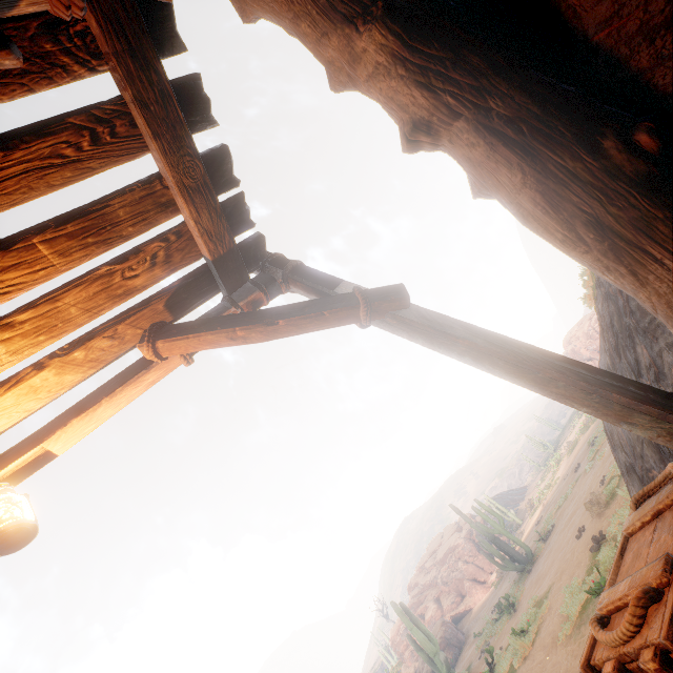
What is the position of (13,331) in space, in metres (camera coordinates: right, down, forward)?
(-2.19, -0.03, 2.28)

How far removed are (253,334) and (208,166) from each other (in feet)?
4.60

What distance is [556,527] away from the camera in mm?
14172

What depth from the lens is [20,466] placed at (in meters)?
2.37

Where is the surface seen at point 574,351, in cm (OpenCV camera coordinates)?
(2380, 152, 3362)

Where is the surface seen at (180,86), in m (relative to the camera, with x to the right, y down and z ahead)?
(-1.08, -1.73, 2.34)

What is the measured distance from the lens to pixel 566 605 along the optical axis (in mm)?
7582

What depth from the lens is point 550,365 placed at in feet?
6.84

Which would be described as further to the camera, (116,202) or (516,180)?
(116,202)

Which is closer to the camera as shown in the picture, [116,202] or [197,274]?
[116,202]

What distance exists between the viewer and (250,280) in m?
3.24

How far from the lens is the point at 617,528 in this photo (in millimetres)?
6887

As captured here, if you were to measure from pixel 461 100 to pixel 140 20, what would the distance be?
1982 millimetres

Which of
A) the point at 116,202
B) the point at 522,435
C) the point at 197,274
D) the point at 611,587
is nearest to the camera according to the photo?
the point at 611,587

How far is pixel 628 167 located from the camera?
111 cm

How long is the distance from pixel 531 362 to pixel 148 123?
2.90 meters

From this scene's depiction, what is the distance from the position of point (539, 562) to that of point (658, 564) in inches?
626

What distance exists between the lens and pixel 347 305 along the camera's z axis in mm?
2611

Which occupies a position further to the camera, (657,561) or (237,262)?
(237,262)

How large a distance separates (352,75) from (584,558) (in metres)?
11.6

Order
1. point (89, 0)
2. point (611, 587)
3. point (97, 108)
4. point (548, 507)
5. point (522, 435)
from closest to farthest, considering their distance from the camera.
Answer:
point (611, 587), point (89, 0), point (97, 108), point (548, 507), point (522, 435)

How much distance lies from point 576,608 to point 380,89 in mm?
9977

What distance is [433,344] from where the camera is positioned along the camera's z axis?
2.54 meters
